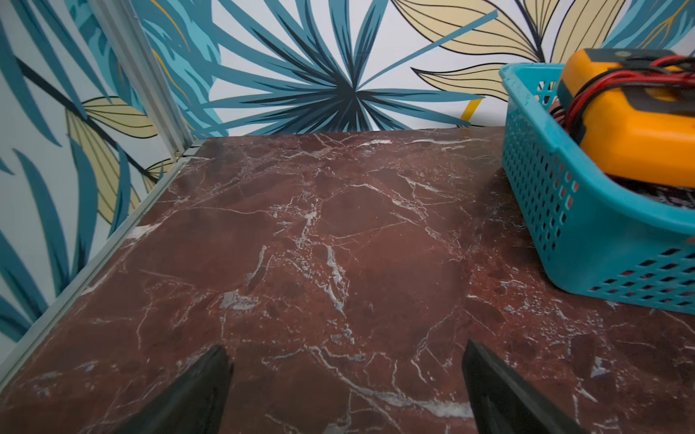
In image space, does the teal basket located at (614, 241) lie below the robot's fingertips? no
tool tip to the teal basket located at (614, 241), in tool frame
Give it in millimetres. right: 155, up: 12 and forward: 57
